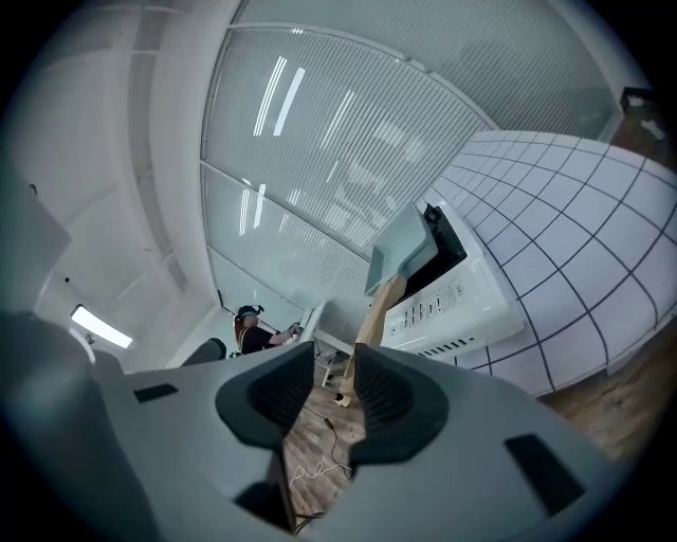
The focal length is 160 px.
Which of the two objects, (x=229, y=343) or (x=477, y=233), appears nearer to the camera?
(x=477, y=233)

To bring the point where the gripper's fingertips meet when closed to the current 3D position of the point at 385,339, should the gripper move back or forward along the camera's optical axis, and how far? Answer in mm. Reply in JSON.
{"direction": "forward", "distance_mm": 135}

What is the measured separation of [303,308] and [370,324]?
1798 millimetres

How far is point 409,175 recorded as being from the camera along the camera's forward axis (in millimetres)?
698

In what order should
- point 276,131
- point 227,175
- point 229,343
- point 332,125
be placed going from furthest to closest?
point 229,343
point 227,175
point 276,131
point 332,125

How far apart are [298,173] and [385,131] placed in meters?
0.536

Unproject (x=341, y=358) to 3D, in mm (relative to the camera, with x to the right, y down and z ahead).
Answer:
(61, 1370, 2235)

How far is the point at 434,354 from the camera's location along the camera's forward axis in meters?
0.187

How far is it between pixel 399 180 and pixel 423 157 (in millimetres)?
167

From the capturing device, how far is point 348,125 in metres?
0.628

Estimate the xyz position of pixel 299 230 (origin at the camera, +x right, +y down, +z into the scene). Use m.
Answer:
(-0.274, -0.279, 1.143)

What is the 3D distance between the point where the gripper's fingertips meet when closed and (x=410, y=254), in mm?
165

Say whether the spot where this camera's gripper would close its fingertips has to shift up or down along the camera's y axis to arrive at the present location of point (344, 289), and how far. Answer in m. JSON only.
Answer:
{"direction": "down", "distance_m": 0.138}

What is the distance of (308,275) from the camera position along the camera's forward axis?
1.440 metres

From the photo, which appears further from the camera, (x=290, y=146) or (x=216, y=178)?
(x=216, y=178)

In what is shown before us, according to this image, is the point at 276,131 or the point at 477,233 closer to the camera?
the point at 477,233

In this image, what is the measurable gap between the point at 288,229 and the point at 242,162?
1.946 feet

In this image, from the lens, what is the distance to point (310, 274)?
1.420 meters

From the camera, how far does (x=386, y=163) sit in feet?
2.294

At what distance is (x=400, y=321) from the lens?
234 mm

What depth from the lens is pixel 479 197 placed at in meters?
0.288

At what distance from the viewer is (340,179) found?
0.828 metres

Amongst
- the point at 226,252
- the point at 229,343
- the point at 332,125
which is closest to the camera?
the point at 332,125

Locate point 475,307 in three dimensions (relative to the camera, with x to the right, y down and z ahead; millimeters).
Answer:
(144, 41, 133)

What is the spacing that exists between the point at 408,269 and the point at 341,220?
2.750 feet

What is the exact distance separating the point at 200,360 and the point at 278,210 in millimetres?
1123

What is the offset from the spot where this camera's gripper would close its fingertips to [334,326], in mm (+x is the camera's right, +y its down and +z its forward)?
(-22, 668, 1793)
